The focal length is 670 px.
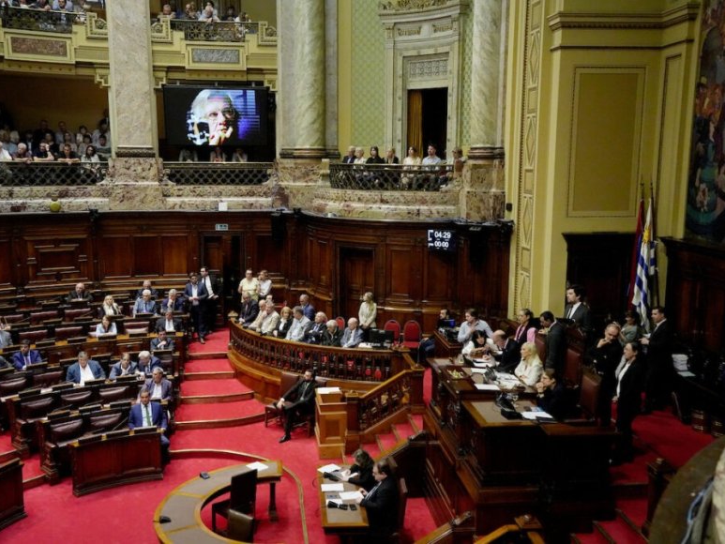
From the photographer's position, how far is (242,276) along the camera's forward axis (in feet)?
54.6

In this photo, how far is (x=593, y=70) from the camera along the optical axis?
10.0 metres

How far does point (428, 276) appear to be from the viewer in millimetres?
13402

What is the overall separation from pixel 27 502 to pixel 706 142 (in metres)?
10.2

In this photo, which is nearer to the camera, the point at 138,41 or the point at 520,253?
the point at 520,253

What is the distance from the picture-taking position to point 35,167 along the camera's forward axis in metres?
15.5

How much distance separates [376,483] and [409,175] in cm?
743

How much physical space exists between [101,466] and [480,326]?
603 cm

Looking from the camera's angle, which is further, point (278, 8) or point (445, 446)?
point (278, 8)

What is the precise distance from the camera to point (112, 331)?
12.6 m

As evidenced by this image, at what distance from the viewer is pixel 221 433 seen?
10.7m

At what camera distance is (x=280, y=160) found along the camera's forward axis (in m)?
16.8

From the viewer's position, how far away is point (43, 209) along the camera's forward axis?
15.4 m

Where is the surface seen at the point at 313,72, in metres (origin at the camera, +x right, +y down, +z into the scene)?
(-1.16, -4.74, 15.86)

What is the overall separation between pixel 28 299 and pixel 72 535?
28.9 feet

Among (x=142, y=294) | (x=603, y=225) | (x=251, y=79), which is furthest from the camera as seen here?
(x=251, y=79)

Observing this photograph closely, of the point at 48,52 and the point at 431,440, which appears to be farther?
the point at 48,52

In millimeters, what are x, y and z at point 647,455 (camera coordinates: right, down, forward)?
(3100, 1994, 7308)

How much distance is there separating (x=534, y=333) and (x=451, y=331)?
2157mm

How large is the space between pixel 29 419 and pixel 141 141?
27.9 feet

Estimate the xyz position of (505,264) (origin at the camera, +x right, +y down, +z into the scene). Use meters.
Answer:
(2.61, -0.13, 12.26)

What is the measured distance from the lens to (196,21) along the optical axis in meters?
17.3

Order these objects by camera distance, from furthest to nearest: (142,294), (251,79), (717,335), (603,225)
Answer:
(251,79) → (142,294) → (603,225) → (717,335)
